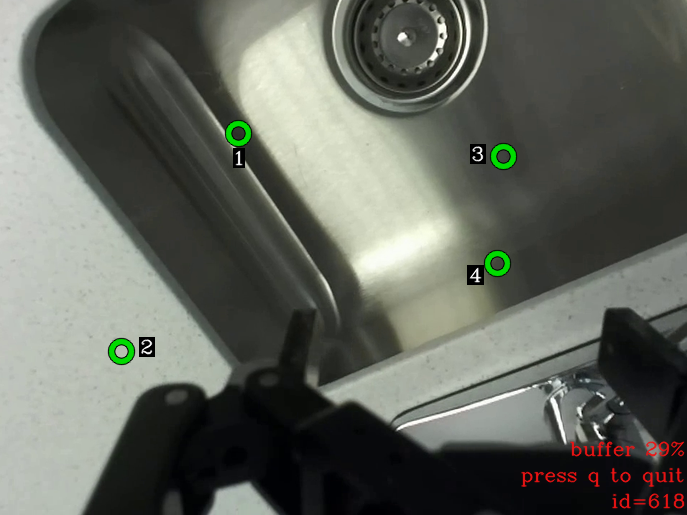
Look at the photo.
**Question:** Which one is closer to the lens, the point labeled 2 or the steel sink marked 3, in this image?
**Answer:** the point labeled 2

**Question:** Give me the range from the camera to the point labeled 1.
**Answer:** 43.7 centimetres

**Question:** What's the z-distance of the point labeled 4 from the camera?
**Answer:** 43.9 centimetres

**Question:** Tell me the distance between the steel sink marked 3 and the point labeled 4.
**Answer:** 8.8 centimetres

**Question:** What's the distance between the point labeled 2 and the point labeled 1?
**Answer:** 19.4 centimetres

